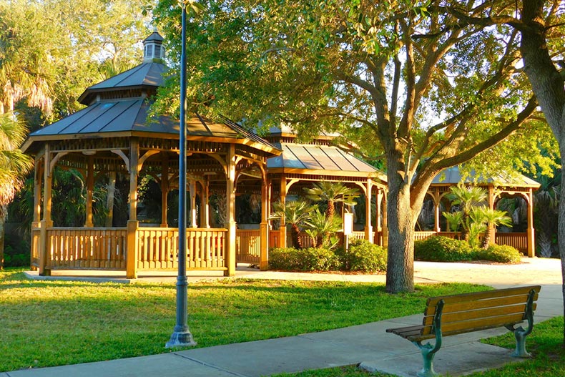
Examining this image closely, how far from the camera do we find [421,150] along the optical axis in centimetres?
1366

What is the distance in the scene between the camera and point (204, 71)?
12859 mm

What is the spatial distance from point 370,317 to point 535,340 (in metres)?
2.99

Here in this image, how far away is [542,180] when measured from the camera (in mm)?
32969

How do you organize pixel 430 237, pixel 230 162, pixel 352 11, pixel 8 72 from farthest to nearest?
pixel 430 237, pixel 8 72, pixel 230 162, pixel 352 11

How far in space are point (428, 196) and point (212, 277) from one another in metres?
20.0

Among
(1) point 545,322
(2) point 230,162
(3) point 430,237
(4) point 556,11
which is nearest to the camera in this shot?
(1) point 545,322

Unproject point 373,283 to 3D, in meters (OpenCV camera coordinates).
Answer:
(2.54, 2.65, 15.88)

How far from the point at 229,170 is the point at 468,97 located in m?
7.13

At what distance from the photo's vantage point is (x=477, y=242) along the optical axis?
26.6 meters

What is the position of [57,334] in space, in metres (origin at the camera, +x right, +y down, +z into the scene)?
(-3.56, 2.31, 9.03)

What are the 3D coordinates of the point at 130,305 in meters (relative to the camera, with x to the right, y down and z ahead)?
(-3.19, 2.46, 11.95)

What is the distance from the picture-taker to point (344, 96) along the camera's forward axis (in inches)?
657

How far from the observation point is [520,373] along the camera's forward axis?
6.54m

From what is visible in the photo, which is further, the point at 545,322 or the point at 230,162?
the point at 230,162

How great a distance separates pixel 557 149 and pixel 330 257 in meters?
7.84

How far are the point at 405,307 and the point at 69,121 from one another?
1143 centimetres

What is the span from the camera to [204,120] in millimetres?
17266

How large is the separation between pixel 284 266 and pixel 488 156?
763 centimetres

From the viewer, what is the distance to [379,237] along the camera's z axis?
87.5ft

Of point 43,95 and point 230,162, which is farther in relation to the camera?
point 43,95

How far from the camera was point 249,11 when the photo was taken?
40.4 ft
